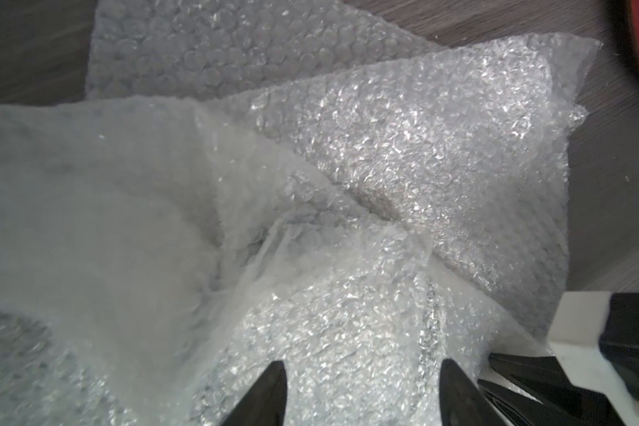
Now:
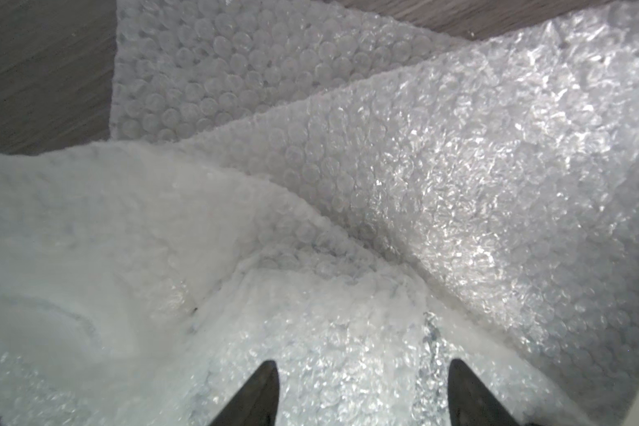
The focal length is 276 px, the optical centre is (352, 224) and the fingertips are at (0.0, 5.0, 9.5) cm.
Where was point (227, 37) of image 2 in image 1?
[230, 11]
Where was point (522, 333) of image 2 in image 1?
[485, 278]
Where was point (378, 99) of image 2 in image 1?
[383, 82]
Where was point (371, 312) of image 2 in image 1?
[385, 262]
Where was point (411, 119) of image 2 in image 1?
[407, 100]
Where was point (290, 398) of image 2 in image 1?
[312, 356]
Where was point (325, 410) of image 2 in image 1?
[344, 360]
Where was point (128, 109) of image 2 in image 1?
[115, 70]
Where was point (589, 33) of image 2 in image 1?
[516, 51]
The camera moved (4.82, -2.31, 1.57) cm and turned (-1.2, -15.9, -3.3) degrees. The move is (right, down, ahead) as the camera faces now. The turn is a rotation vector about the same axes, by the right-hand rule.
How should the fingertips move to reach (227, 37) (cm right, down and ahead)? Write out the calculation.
Same point in image 1: (230, 11)
Lens distortion: small
Corrected for the turn = (230, 11) rotated by (1.2, 15.9, 3.3) degrees = (324, 13)
Shift in x = 324 - 227 = 97 px
Pixels from centre = 324 - 352 = -28 px
Depth = (focal length * move right - pixels from centre * move ahead) / shift = (276 * 4.82 - (-28) * 1.57) / 97 = (1330.32 - (-43.96)) / 97 = 1374.28 / 97 = 14.2 cm
Right of the camera ~ -6.4 cm
Down from the camera ~ -9.1 cm
Offset = (right, down, depth) - fingertips = (-6.4, -9.1, 14.2) - (0.0, 5.0, 9.5) = (-6.4, -14.1, 4.7) cm
If I closed now, would that point be between the fingertips? no
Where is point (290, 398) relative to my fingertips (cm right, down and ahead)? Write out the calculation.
Same point in image 1: (312, 356)
Lens distortion: small
Corrected for the turn = (312, 356) rotated by (1.2, 15.9, 3.3) degrees = (382, 348)
Shift in x = 382 - 290 = 92 px
Pixels from centre = 382 - 352 = 30 px
Depth = (focal length * move right - pixels from centre * move ahead) / shift = (276 * 4.82 - 30 * 1.57) / 92 = (1330.32 - 47.1) / 92 = 1283.22 / 92 = 13.9 cm
Right of the camera ~ -3.2 cm
Down from the camera ~ 8.2 cm
Offset = (right, down, depth) - fingertips = (-3.2, 8.2, 13.9) - (0.0, 5.0, 9.5) = (-3.2, 3.2, 4.4) cm
If I closed now, would that point be between the fingertips? no
